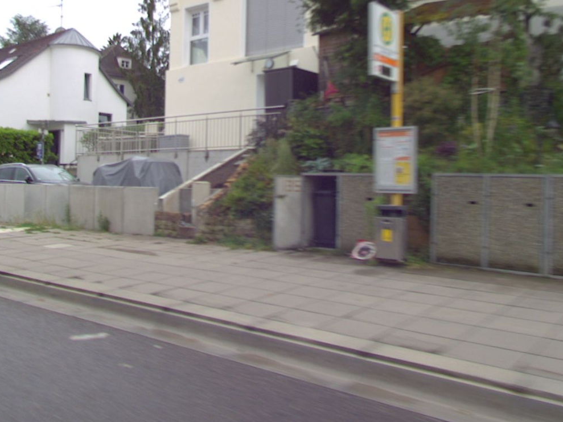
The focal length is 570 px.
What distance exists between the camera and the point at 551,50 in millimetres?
12162

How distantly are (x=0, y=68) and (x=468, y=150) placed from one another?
32112 mm

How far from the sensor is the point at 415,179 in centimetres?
787

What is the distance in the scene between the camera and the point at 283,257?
894 centimetres

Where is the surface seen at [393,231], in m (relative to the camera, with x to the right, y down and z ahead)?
(1.44, 0.25, 7.77)

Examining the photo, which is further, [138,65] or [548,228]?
[138,65]

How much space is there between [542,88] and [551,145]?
117 cm

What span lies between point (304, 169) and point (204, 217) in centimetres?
206

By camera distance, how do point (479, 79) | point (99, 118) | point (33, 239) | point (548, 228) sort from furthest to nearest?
point (99, 118), point (33, 239), point (479, 79), point (548, 228)

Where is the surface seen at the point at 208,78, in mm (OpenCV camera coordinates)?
(-2231, -3934, 17041)

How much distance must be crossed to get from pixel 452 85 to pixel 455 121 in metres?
0.66

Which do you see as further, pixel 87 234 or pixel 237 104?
pixel 237 104

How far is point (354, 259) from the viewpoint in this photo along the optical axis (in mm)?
8662

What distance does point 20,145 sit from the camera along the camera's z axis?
81.0 feet

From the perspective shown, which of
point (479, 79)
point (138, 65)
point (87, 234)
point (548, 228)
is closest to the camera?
point (548, 228)

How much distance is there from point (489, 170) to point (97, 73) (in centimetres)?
2914

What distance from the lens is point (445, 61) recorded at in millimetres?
10715

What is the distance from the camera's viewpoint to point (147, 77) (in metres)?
45.3

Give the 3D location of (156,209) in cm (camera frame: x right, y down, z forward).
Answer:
(-254, -3, 1138)

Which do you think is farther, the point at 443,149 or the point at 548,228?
the point at 443,149

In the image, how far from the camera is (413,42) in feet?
35.9

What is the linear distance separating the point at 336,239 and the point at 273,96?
7.93 m

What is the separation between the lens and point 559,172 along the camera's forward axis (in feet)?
27.3
